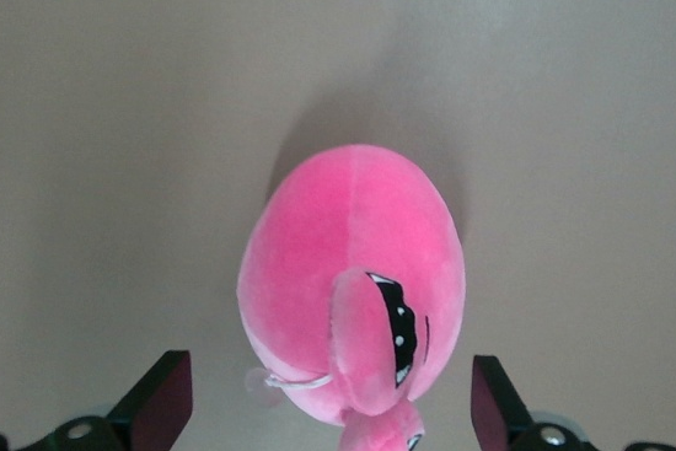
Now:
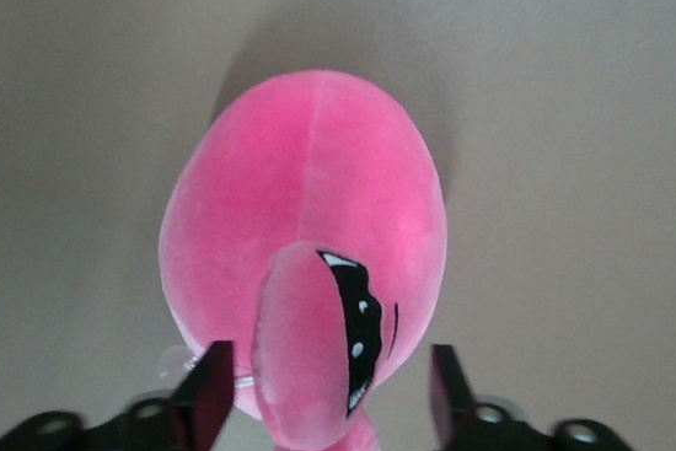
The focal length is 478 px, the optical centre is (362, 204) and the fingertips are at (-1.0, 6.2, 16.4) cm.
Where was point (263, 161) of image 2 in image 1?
[318, 216]
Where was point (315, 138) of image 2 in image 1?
[354, 196]
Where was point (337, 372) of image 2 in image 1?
[386, 352]
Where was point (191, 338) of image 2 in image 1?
[271, 356]
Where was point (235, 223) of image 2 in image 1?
[301, 262]
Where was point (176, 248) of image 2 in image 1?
[256, 287]
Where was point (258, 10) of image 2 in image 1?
[300, 103]
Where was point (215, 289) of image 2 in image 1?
[290, 313]
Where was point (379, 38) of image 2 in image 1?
[395, 115]
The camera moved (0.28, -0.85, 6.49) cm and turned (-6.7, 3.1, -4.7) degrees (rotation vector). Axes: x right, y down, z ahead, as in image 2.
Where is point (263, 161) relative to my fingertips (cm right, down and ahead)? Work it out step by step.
Match in image 1: (318, 216)
Lens distortion: small
With the camera's turn undone = (318, 216) rotated by (6.7, -3.1, 4.7) degrees = (293, 155)
Parallax in x = 293 − 263 = 30 px
Pixels from centre = 293 − 362 = -69 px
Depth = (focal length × move right − pixels from centre × move ahead) / parallax = (478 × 0.28 − (-69) × 6.49) / 30 = (133.84 − (-447.81)) / 30 = 581.65 / 30 = 19.4 cm
Right of the camera = (x − centre x) × depth / focal length = (263 − 362) × 19.4 / 478 = -4.0 cm
Down from the camera = (y − centre y) × depth / focal length = (161 − 204) × 19.4 / 478 = -1.7 cm
Offset = (right, down, depth) − fingertips = (-4.0, -1.7, 19.4) − (-1.0, 6.2, 16.4) = (-3.0, -7.9, 3.0) cm
If I closed now, would that point be between the fingertips? no
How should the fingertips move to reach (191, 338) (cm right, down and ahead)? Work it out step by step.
Match in image 1: (271, 356)
Lens distortion: small
With the camera's turn undone = (271, 356) rotated by (6.7, -3.1, 4.7) degrees = (237, 289)
Parallax in y = 289 − 338 = -49 px
Pixels from centre = 289 − 204 = 85 px
Depth = (focal length × move down − pixels from centre × move ahead) / parallax = (478 × (-0.85) − 85 × 6.49) / (-49) = (-406.3 − 551.65) / (-49) = -957.95 / (-49) = 19.6 cm
Right of the camera = (x − centre x) × depth / focal length = (191 − 362) × 19.6 / 478 = -7.0 cm
Down from the camera = (y − centre y) × depth / focal length = (338 − 204) × 19.6 / 478 = 5.5 cm
Offset = (right, down, depth) − fingertips = (-7.0, 5.5, 19.6) − (-1.0, 6.2, 16.4) = (-6.0, -0.7, 3.2) cm
If I closed now, would that point be between the fingertips? no
